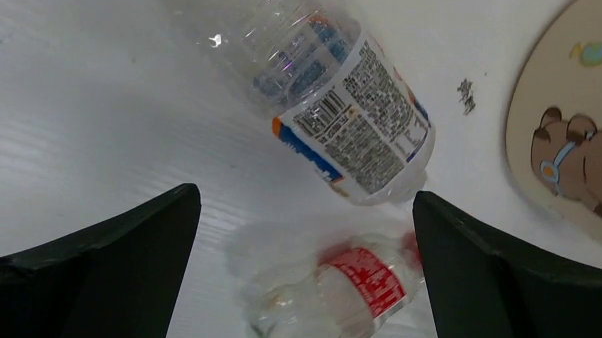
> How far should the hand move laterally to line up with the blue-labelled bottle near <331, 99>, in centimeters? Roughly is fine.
right by 1cm
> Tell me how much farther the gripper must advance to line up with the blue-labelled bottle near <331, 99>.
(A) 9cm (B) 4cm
(B)
